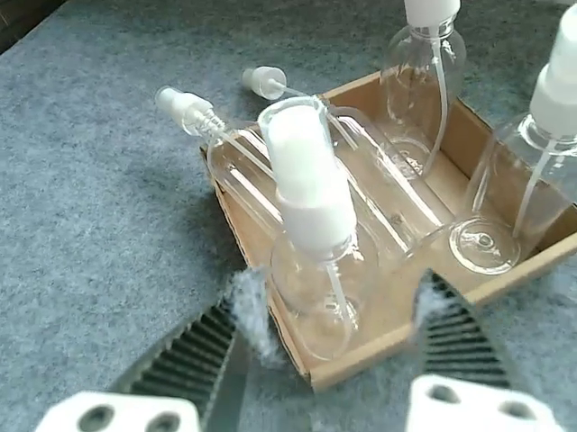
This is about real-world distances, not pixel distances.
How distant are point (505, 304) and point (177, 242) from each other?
197mm

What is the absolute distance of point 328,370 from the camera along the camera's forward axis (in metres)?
0.172

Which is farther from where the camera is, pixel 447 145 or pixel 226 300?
pixel 447 145

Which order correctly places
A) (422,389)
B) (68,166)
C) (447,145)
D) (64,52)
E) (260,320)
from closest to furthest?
(422,389)
(260,320)
(447,145)
(68,166)
(64,52)

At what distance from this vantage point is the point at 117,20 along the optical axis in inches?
16.79

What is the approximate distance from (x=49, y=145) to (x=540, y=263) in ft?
1.162

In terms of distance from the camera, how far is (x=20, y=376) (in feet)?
0.764

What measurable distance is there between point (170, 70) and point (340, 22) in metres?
0.159

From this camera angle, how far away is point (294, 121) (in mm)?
104

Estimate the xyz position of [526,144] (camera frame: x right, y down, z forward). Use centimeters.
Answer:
(9.4, -2.8, 16.1)

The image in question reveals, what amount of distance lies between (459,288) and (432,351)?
14.5 centimetres

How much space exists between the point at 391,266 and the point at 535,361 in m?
0.083

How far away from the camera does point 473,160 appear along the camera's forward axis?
261 mm

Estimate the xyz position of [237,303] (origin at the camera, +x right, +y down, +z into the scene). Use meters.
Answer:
(-0.014, 0.025, 0.113)

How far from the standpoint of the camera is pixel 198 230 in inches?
10.66

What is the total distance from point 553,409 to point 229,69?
1.070 ft

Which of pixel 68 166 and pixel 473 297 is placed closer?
pixel 473 297

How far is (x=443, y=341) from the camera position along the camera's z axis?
9.5 centimetres

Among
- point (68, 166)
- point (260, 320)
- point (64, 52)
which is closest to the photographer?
point (260, 320)

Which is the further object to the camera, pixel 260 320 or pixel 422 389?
pixel 260 320

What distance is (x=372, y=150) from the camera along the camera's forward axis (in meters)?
0.283

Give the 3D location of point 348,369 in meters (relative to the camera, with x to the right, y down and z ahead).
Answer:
(0.027, 0.068, 0.179)

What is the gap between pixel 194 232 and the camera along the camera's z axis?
270 mm
